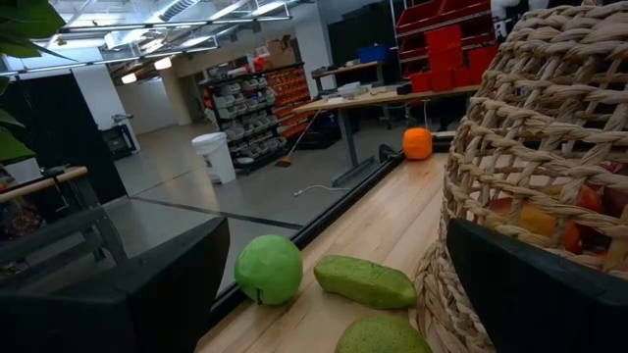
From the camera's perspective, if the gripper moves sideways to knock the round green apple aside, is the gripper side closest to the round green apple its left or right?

Left

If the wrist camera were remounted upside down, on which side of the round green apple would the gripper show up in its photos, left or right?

Left

